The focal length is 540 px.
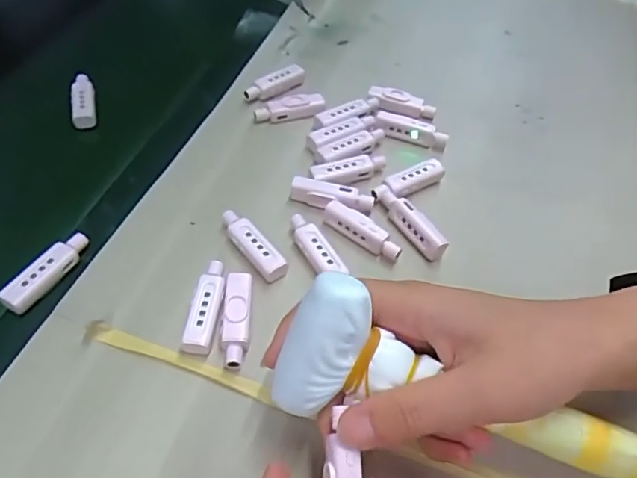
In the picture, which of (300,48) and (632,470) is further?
(300,48)

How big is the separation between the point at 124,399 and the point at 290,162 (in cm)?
22.6

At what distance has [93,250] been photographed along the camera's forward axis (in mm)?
336

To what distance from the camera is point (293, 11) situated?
50.9 cm

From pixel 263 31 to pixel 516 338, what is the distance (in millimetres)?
390

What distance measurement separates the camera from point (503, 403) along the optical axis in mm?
211

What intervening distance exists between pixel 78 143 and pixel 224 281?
6.001 ft

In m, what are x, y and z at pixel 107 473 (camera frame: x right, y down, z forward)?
(-0.104, 0.116, 0.267)

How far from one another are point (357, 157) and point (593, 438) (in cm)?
22.8

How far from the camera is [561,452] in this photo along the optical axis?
24.5cm

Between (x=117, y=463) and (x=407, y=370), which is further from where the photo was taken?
(x=117, y=463)

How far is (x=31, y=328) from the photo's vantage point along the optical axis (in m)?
0.30

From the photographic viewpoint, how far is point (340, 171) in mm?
381

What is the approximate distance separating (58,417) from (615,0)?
2.221ft

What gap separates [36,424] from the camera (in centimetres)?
26.9

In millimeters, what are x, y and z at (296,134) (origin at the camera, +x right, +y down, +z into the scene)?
(-17, -83, 426)

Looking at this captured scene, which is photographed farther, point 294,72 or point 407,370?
point 294,72

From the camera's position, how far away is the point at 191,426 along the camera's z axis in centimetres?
28.0

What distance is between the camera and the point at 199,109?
1.418 ft

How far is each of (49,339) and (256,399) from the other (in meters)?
0.12

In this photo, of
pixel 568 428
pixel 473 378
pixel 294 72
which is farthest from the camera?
pixel 294 72

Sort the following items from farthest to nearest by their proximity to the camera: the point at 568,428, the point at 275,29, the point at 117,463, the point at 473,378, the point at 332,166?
the point at 275,29 > the point at 332,166 > the point at 117,463 > the point at 568,428 > the point at 473,378

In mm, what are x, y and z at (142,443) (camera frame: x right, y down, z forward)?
(-90, 104, 275)
